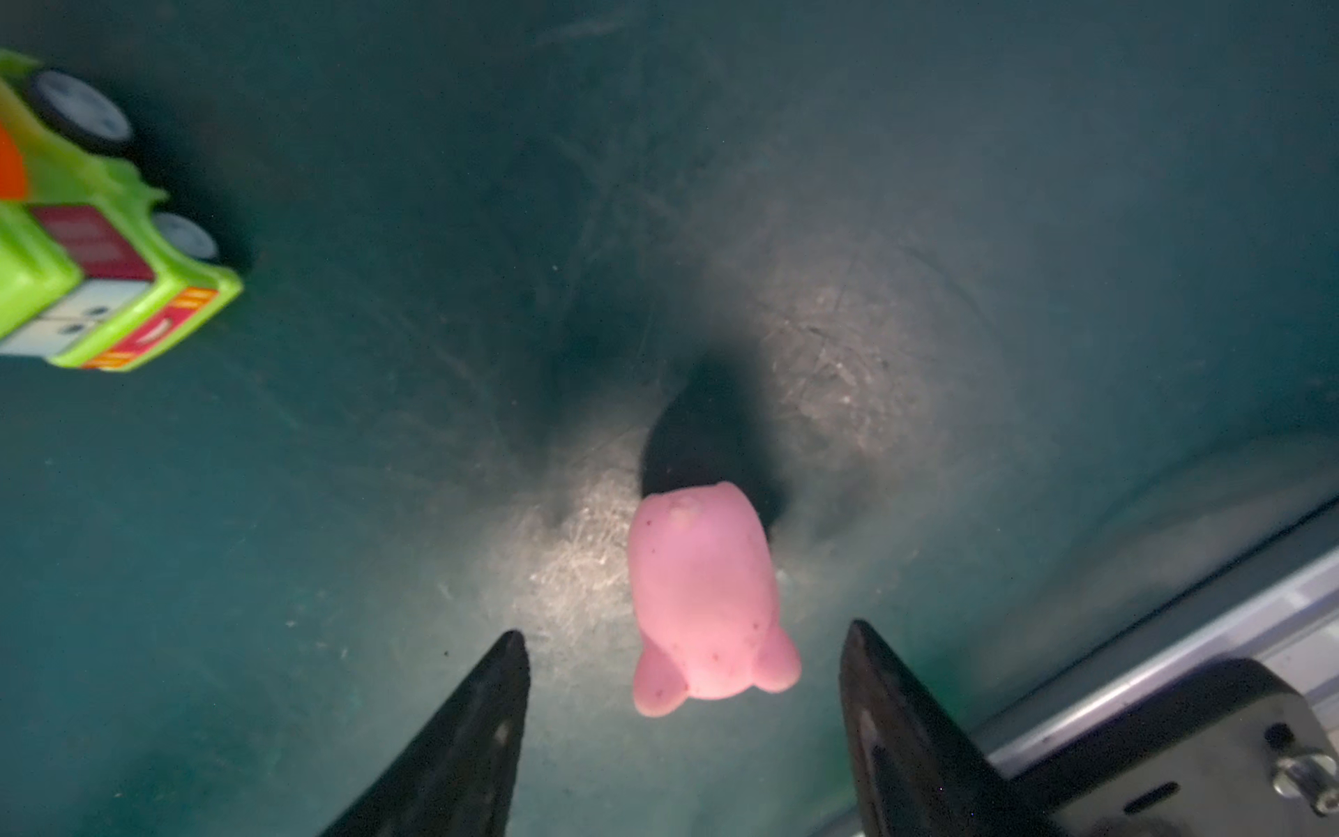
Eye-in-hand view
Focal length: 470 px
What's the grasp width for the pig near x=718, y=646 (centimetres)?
around 2.8 centimetres
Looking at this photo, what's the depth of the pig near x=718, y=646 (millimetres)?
around 86 millimetres
